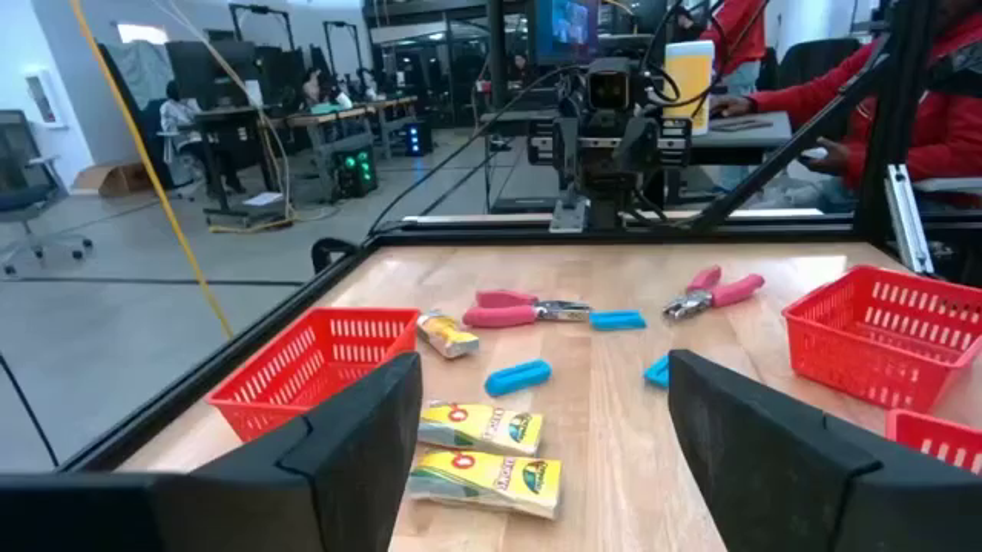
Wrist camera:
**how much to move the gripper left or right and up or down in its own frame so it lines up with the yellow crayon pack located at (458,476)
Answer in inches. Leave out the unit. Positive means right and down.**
(-1.3, 6.3)

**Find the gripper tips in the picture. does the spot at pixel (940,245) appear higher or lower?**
Higher

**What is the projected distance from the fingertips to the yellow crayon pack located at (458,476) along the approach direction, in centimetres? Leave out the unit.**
14.9

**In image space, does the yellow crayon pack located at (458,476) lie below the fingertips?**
Yes

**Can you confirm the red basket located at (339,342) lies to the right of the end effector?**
No

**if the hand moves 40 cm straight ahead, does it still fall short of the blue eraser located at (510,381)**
No

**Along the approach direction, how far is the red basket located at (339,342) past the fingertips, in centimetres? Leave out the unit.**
32.2

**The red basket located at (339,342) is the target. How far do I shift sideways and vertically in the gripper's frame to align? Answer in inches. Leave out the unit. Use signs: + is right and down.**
(-6.2, 6.2)

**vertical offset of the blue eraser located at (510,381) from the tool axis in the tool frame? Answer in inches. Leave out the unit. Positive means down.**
6.5

